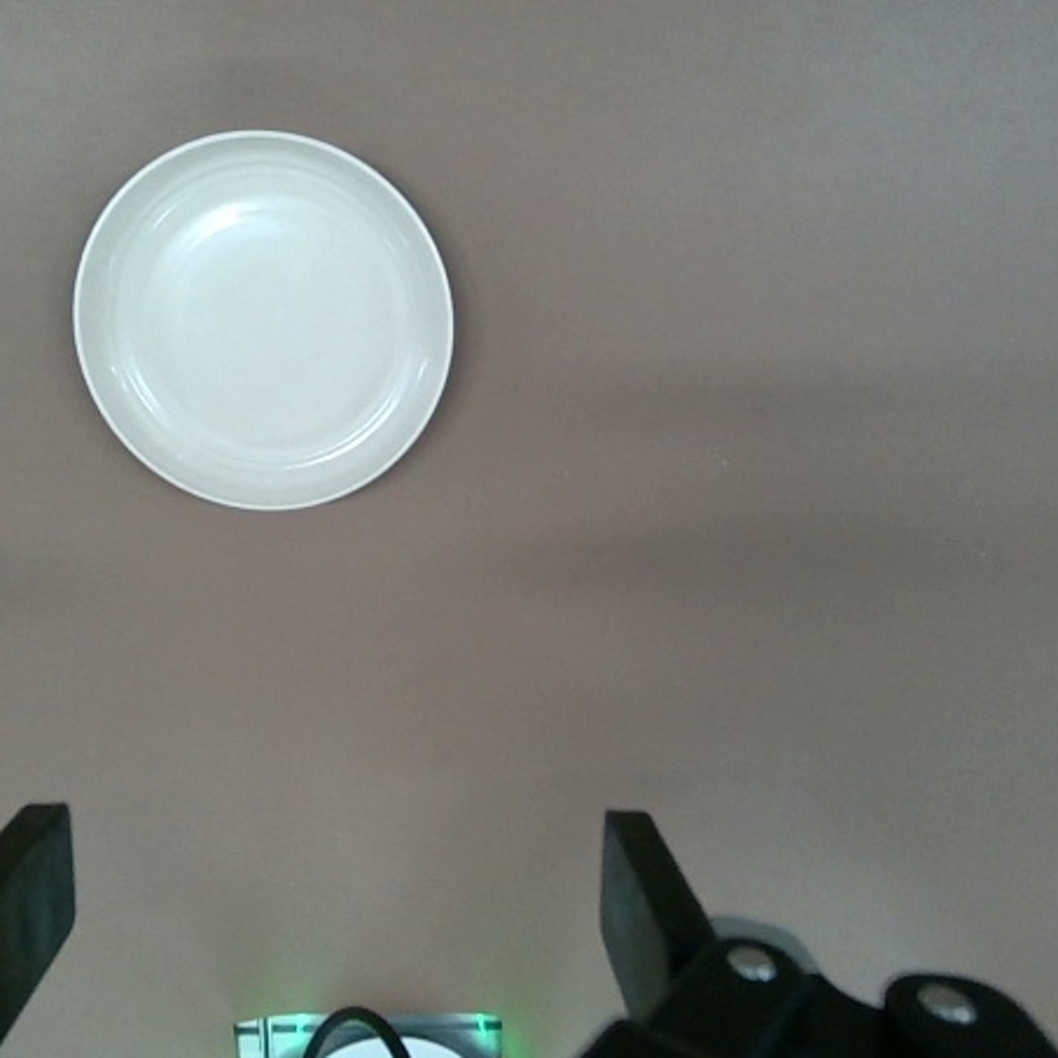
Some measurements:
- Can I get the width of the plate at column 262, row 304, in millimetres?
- roughly 198 mm
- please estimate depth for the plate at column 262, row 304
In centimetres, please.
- roughly 49.0 cm
